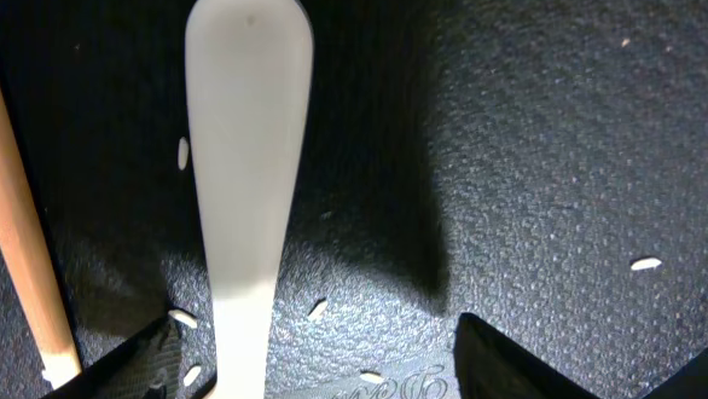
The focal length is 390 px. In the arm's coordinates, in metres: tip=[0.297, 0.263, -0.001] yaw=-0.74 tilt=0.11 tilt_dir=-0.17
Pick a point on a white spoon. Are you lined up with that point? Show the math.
White spoon: pixel (247, 39)
Spot straight below the gripper: (314, 330)
Gap right in the image ≈ -0.012 m
Gap up in the image ≈ 0.069 m
Image right, in the arm's axes = (cos(yaw), sin(yaw)) = (cos(-0.74), sin(-0.74)) = (0.738, -0.674)
Image up, in the arm's axes = (-sin(yaw), cos(yaw)) = (0.674, 0.738)
Move = gap right * image right + gap up * image up = -0.012 * (0.738, -0.674) + 0.069 * (0.674, 0.738) = (0.038, 0.059) m
Target = tip + move = (0.297, 0.263) + (0.038, 0.059) = (0.335, 0.322) m
Length of the move = sqrt(0.038^2 + 0.059^2) = 0.070 m
Lined up (within 0.02 m)? 0.070 >= 0.02, so no
